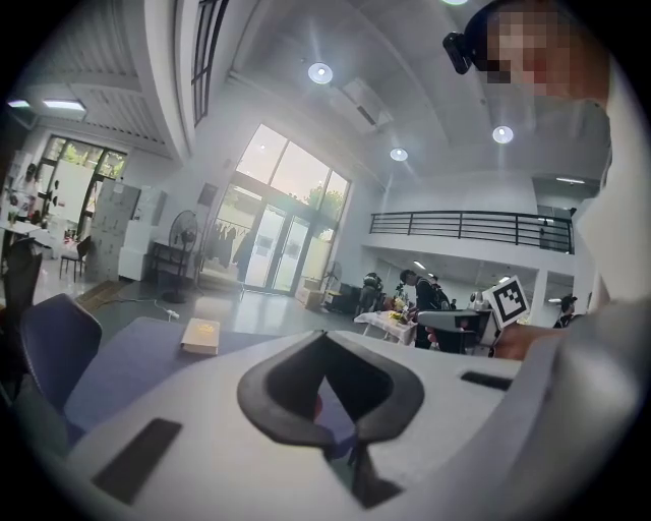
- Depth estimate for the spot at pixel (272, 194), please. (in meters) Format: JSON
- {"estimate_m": 3.80}
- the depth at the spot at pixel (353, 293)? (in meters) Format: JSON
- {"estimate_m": 4.70}
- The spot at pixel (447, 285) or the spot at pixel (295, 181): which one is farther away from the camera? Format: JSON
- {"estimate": "spot at pixel (447, 285)"}
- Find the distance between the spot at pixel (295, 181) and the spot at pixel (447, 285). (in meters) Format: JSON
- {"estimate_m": 7.33}
